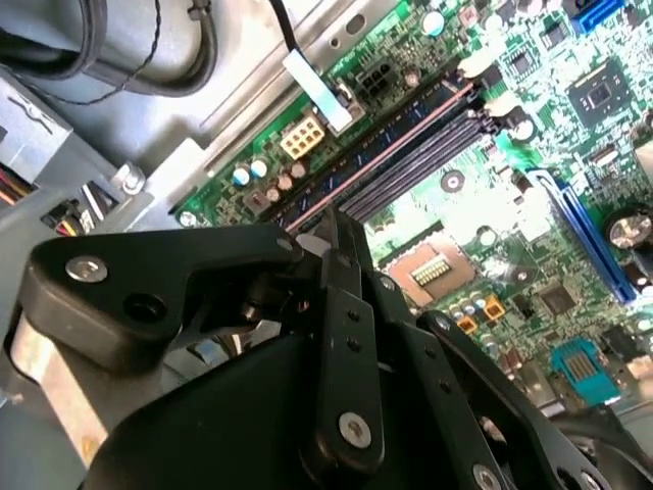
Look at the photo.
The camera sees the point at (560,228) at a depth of 213 millimetres.
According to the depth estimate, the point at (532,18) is 163 millimetres from the camera.
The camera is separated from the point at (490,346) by 252 millimetres.
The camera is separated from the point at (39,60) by 165 millimetres.
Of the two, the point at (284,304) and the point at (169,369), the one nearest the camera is the point at (284,304).
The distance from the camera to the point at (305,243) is 131 millimetres.
